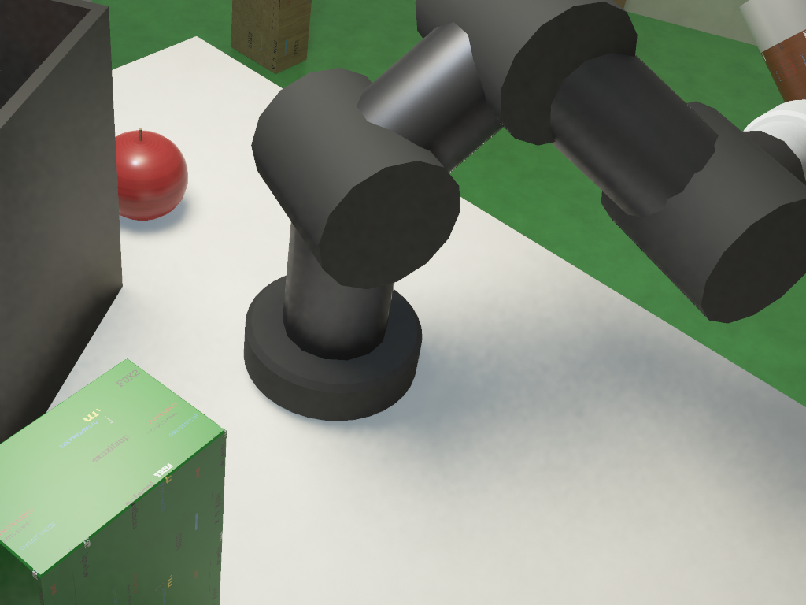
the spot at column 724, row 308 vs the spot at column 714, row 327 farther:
the spot at column 714, row 327
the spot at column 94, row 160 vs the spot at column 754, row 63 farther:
the spot at column 754, row 63
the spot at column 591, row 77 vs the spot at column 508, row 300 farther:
the spot at column 508, row 300
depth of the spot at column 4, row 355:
60.7 centimetres
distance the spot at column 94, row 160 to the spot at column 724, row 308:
38.8 centimetres
